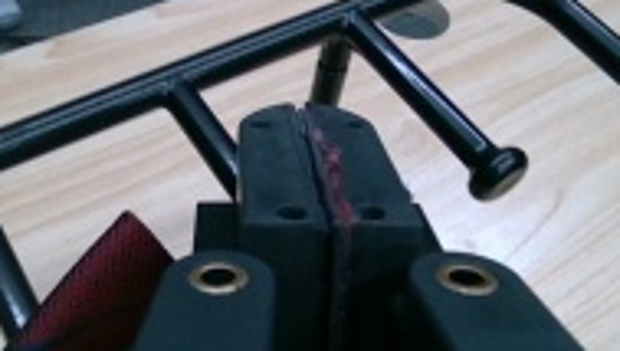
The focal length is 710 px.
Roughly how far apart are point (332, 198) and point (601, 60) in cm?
10.2

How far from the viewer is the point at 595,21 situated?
0.165 meters

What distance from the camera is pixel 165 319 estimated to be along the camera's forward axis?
64mm

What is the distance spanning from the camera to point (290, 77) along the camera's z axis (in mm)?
417

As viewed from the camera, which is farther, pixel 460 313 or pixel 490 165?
pixel 490 165

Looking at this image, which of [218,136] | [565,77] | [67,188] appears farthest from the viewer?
[565,77]

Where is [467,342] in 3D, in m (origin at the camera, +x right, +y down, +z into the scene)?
(0.013, 0.014, 0.064)

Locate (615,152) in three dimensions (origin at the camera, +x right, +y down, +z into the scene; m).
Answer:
(0.165, -0.013, 0.410)

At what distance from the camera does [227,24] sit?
44.0 cm

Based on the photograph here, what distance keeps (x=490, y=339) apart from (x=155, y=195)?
302mm

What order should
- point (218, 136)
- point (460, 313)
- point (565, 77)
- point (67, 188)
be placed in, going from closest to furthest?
point (460, 313) → point (218, 136) → point (67, 188) → point (565, 77)

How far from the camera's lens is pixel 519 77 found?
43.9 centimetres

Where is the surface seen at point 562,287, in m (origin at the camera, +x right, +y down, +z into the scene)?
(0.116, 0.051, 0.351)

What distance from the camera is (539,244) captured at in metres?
0.364

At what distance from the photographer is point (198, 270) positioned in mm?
72

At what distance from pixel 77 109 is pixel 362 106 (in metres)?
0.289

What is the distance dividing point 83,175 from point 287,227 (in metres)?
0.295

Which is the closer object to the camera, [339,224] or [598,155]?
[339,224]

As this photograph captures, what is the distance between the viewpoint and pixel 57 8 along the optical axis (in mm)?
1381

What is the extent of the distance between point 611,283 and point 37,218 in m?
0.274

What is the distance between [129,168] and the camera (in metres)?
0.360

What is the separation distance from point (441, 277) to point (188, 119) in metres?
0.073

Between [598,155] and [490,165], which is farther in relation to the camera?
[598,155]
